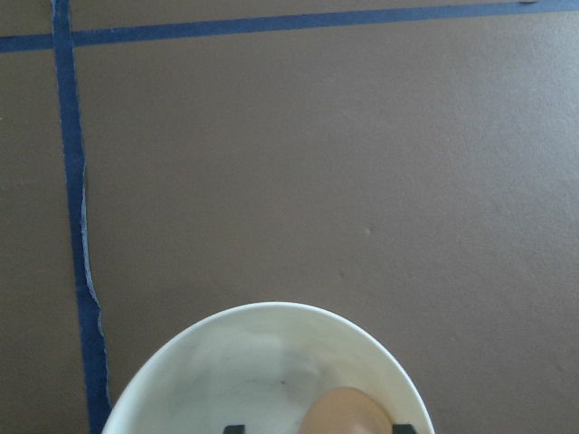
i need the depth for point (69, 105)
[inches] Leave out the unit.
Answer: 8.6
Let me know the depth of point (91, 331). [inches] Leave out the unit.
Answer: 7.4
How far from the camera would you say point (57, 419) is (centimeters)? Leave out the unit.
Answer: 17.7
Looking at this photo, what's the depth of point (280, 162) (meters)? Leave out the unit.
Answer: 0.228
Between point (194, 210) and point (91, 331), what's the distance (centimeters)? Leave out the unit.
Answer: 7.2
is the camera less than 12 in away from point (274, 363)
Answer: Yes
